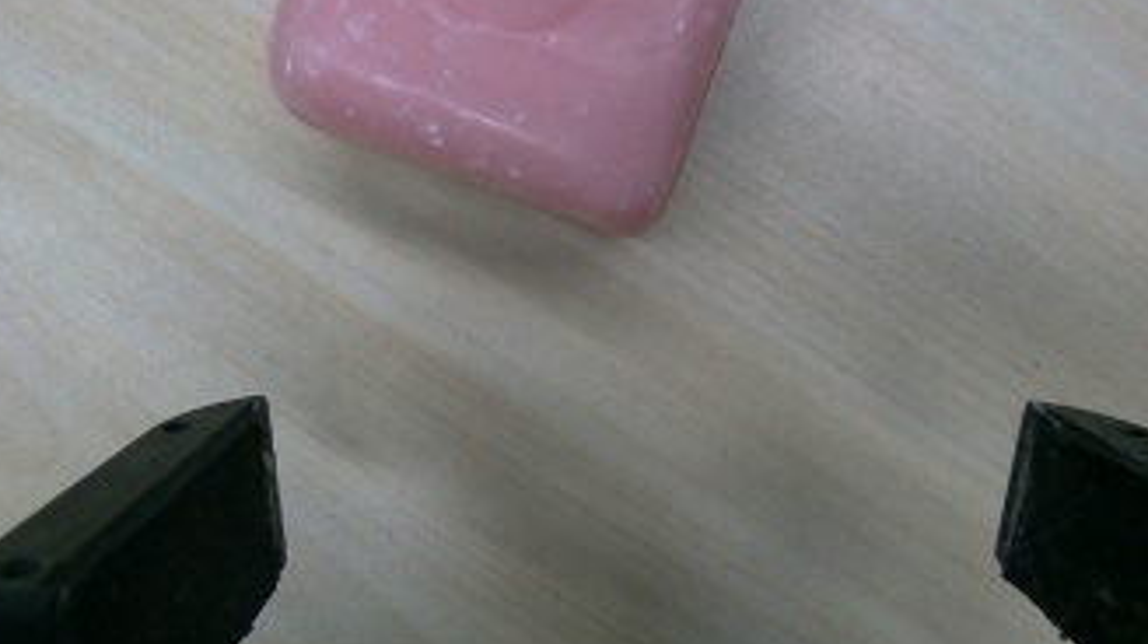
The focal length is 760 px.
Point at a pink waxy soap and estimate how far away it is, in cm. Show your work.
Position in the image: (516, 71)
Edge pixels: (281, 96), (701, 96)
Size in pixels = 701 − 281 = 420 px
Physical size ≈ 5.2 cm
Depth = focal length × physical size ÷ size in pixels = 760 × 5.2 ÷ 420 = 9.4 cm
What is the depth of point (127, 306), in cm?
12.2
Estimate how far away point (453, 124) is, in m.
0.091
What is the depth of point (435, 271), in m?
0.122
